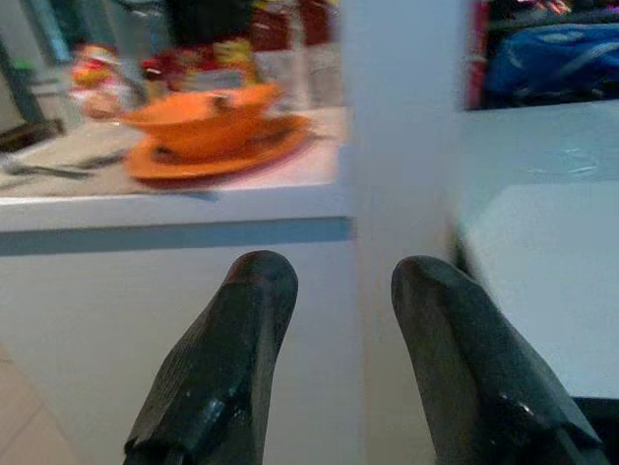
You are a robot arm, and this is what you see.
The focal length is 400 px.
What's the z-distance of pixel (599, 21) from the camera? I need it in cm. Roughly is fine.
88 cm.
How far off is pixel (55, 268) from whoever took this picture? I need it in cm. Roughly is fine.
48 cm.
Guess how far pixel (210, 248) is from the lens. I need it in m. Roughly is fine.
0.43 m.
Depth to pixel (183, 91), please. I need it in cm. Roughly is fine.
74 cm.
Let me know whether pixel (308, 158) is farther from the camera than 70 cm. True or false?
False.
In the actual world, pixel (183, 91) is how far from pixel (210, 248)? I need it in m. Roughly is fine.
0.44 m.
